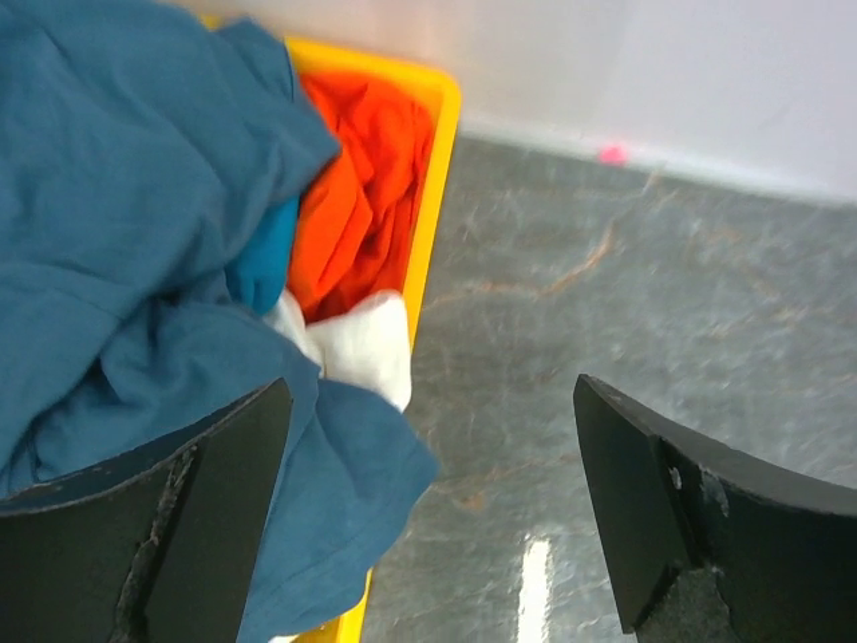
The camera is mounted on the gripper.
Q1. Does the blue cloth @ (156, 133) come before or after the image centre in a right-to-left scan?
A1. after

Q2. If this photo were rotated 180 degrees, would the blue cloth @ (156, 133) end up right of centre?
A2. yes

